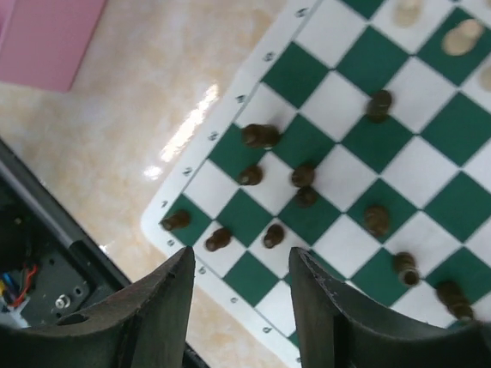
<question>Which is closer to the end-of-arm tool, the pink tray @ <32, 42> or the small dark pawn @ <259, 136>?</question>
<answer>the small dark pawn</answer>
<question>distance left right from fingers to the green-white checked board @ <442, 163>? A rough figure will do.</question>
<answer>right by 5 inches</answer>
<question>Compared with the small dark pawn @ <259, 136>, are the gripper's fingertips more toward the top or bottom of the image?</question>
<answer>bottom</answer>
